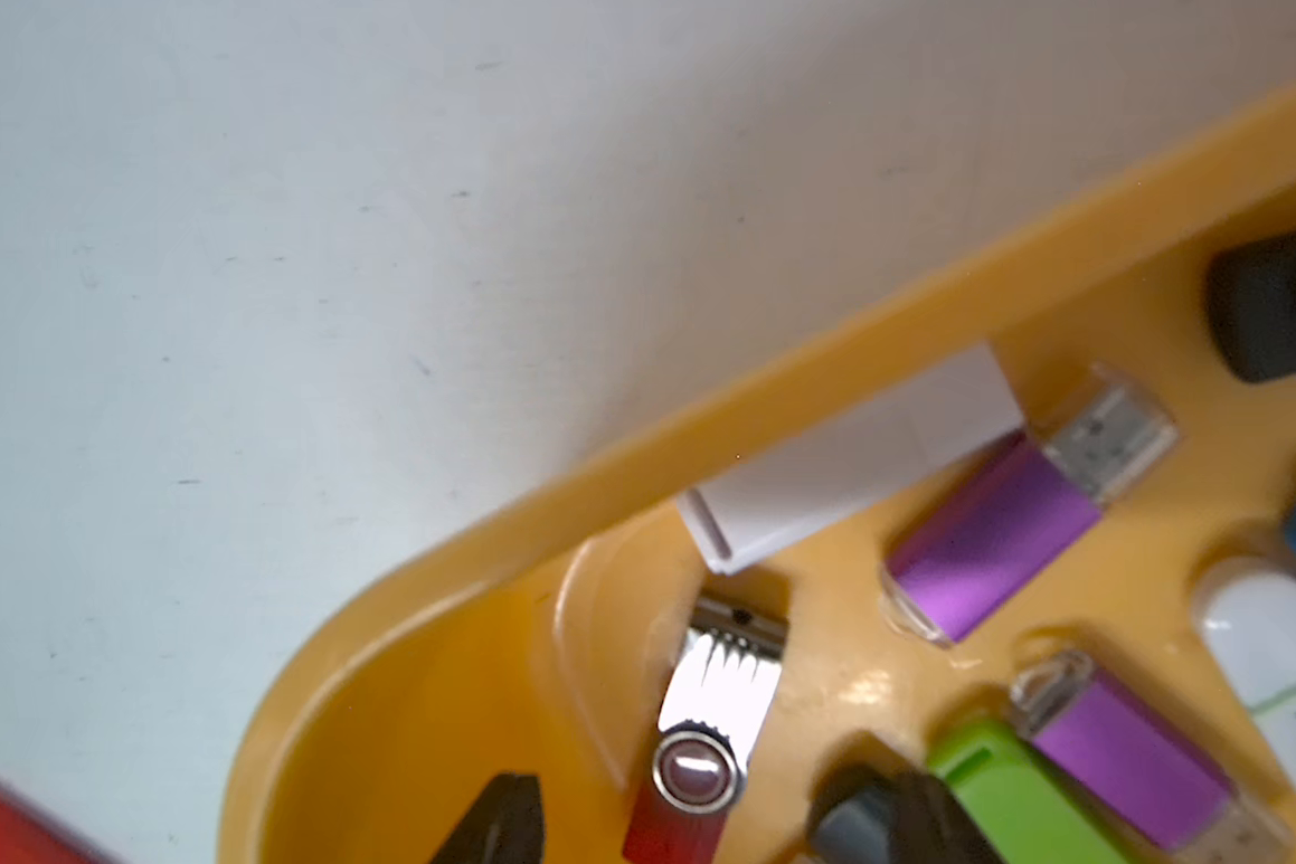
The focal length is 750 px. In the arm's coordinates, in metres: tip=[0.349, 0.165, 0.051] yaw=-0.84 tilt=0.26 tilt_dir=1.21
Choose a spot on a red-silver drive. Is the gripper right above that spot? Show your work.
Red-silver drive: at (708, 746)
Where the gripper would land: (722, 654)
Offset right in the picture ≈ -0.002 m
Offset up in the picture ≈ -0.017 m
Picture right, in the arm's axes = (cos(yaw), sin(yaw)) = (cos(-0.84), sin(-0.84)) = (0.667, -0.745)
Picture up, in the arm's axes = (-sin(yaw), cos(yaw)) = (0.745, 0.667)
Move = offset right × picture right + offset up × picture up = -0.002 × (0.667, -0.745) + (-0.017) × (0.745, 0.667) = (-0.014, -0.010) m
New position = tip + move = (0.349, 0.165) + (-0.014, -0.010) = (0.335, 0.155) m
Distance to move = √((-0.014)² + (-0.010)²) = 0.017 m
Lined up (within 0.02 m)? 0.017 < 0.02, so yes
